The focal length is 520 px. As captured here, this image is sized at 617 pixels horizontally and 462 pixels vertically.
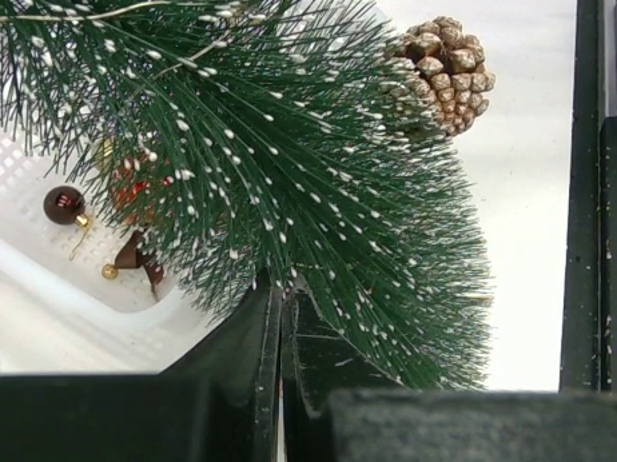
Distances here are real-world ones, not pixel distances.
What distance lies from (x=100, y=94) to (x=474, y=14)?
1.916 ft

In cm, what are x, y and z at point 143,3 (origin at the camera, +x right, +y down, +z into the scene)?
(-3.3, -4.5, 10.0)

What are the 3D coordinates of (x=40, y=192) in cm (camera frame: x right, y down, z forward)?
(-26.1, -3.7, 49.1)

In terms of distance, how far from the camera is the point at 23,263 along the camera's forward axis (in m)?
0.34

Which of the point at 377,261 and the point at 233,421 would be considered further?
the point at 377,261

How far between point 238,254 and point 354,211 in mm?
33

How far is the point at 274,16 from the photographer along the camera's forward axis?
0.382 feet

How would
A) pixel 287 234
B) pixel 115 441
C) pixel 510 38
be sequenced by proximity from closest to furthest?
1. pixel 115 441
2. pixel 287 234
3. pixel 510 38

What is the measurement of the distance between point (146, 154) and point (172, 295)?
214 mm

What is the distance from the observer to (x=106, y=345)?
0.42 m

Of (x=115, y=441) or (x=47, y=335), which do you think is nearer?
(x=115, y=441)

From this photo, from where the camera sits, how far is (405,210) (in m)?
0.15

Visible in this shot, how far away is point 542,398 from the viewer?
0.112ft

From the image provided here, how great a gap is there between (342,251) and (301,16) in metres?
0.06

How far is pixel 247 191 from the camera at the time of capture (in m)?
0.12

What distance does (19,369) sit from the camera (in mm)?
415

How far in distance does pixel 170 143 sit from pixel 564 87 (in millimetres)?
504

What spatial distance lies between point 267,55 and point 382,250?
0.209 ft

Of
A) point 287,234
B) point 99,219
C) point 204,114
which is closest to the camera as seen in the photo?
point 204,114

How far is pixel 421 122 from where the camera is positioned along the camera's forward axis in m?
0.15

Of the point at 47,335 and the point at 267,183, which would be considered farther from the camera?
the point at 47,335

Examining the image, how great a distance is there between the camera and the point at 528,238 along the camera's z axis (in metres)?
0.43

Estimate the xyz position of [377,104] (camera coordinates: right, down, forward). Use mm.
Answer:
(18, -33, 138)
